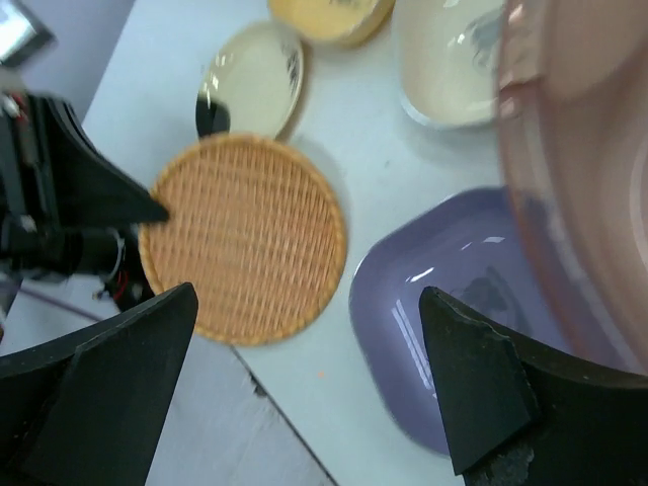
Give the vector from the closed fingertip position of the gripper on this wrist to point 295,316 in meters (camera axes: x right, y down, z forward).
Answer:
(-0.018, 0.040, 0.184)

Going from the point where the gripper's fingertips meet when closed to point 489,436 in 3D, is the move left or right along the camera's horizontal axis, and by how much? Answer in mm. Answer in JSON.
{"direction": "right", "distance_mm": 44}

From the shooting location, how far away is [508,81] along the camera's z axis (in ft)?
0.385

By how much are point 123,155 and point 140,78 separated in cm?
11.4

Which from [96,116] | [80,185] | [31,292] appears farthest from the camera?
[31,292]

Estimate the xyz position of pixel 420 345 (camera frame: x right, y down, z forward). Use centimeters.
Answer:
(6.7, 6.7, 27.5)

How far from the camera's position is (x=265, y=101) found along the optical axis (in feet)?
1.336

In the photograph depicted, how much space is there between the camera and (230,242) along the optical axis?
1.149ft

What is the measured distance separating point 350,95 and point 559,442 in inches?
12.93

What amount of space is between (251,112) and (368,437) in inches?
12.92

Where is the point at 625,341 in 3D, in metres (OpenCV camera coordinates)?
(0.073, 0.022, 0.095)

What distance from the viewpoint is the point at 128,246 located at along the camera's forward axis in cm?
50.3

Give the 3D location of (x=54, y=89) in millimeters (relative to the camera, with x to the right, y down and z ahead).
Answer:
(-444, -262, 643)

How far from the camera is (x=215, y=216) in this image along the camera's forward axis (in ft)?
1.138

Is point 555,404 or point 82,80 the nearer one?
point 555,404

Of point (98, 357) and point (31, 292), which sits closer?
point (98, 357)

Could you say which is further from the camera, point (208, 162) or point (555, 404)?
point (208, 162)

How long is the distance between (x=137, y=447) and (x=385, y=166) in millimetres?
264

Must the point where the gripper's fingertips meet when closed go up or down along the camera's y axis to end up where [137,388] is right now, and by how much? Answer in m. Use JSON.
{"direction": "down", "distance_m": 0.020}

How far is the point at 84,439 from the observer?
80mm

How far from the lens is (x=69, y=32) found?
2.006 feet

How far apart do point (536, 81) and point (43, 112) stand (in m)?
0.307

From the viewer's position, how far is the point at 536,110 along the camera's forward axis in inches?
4.45

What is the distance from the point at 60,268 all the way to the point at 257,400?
10.75 inches

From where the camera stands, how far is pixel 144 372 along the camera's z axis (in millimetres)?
107

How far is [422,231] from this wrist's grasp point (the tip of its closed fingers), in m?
0.148

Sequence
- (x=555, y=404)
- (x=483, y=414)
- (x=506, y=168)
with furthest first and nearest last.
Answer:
(x=506, y=168) > (x=483, y=414) > (x=555, y=404)
